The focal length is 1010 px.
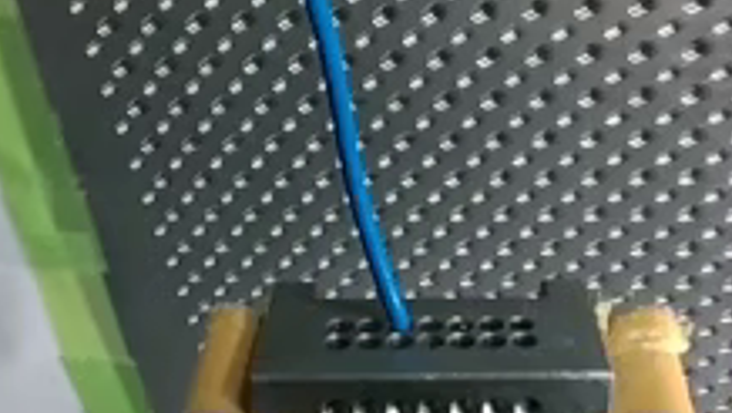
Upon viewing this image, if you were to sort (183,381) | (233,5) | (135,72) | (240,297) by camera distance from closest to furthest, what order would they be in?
(233,5), (135,72), (240,297), (183,381)

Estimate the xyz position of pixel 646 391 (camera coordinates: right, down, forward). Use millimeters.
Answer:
(33, 22, 117)

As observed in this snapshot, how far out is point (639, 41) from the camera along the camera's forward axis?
0.385m

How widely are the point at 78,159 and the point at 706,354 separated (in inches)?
12.29

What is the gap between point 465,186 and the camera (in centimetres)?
44.6

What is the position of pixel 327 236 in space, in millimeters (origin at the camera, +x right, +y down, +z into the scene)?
(-18, 14, 482)

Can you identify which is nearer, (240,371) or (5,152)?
(240,371)

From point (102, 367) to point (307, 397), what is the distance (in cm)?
49.3

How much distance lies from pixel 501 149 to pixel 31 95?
0.700 ft

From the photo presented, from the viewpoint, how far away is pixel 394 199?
461mm

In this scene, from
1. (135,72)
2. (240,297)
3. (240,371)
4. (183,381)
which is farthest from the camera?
(183,381)

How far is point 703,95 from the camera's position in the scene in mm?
394

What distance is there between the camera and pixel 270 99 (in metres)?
0.439

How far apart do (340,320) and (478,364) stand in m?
0.019

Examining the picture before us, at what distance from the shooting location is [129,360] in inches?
22.55

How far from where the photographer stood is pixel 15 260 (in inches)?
21.33

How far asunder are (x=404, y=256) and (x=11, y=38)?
0.199m

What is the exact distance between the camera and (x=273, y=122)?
17.56 inches

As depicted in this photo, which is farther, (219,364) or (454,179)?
(454,179)

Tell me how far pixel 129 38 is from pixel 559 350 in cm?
35.4

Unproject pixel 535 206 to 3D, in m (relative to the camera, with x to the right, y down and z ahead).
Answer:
(0.075, 0.000, 0.444)

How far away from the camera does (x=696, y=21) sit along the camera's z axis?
373 millimetres

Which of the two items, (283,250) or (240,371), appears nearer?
(240,371)
